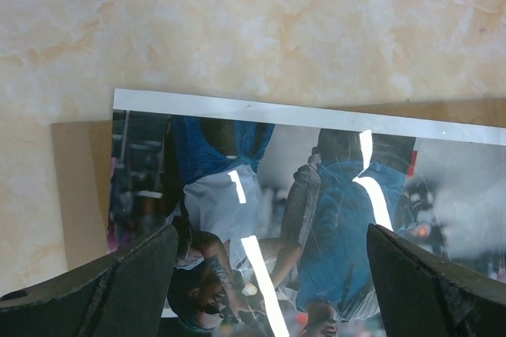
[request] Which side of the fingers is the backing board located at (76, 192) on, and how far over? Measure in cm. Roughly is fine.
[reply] left: 15
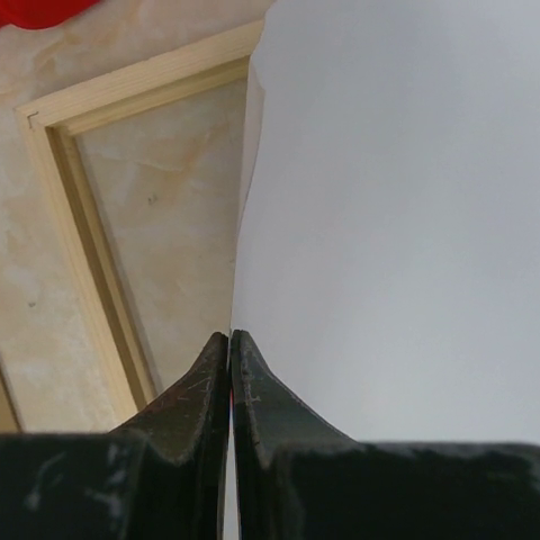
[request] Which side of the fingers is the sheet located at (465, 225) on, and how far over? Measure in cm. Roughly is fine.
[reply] right: 12
